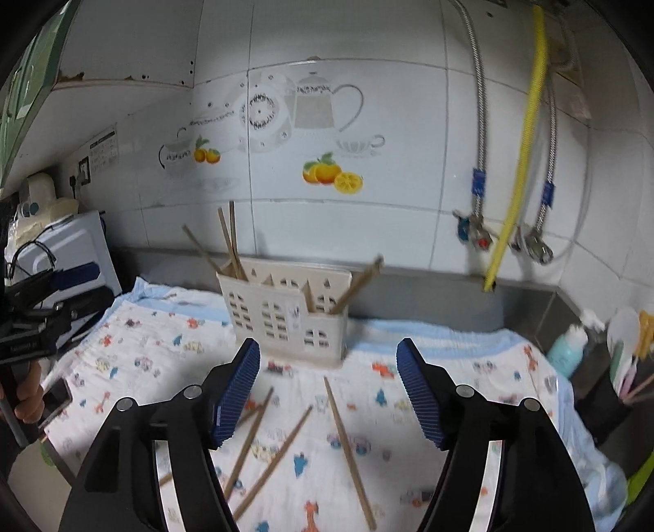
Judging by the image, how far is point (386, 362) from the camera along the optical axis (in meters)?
0.389

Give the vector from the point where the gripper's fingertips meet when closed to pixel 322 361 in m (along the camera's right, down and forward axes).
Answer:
(-0.007, 0.091, 0.246)

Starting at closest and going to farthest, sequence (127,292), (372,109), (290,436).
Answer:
(290,436) < (372,109) < (127,292)

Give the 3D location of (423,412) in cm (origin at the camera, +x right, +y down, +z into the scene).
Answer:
(3.6, 5.0, 8.0)

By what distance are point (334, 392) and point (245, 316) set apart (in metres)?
0.178

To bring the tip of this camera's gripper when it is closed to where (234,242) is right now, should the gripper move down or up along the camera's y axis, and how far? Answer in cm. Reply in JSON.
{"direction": "up", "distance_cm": 9.4}

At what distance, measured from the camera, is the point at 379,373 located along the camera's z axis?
37.0cm

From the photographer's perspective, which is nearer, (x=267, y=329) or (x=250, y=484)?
(x=250, y=484)

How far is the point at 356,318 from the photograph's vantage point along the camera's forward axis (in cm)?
47.2

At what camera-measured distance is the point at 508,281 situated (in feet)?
1.299

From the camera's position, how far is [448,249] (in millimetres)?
407

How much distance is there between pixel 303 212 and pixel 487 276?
35.9cm

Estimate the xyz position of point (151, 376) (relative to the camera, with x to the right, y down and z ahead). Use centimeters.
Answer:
(-30.2, 16.9, 33.2)

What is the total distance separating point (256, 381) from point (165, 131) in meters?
0.524

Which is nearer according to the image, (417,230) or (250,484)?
(250,484)

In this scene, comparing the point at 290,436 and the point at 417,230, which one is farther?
the point at 417,230

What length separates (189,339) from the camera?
0.421m

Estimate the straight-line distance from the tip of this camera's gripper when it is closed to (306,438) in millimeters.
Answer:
222

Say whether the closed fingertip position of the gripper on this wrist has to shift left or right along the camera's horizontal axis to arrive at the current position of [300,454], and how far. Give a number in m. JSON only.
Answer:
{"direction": "left", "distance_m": 0.033}

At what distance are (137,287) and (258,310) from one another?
17.91 inches

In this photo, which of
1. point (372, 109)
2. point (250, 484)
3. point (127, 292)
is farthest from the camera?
point (127, 292)

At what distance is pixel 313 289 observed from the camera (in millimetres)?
381

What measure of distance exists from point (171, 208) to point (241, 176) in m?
0.204

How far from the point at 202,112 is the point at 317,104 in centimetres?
22.5

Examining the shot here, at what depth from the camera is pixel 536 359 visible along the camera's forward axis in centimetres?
31.0

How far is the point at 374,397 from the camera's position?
0.329m

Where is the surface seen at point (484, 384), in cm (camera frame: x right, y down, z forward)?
(26.0, 17.3, 32.6)
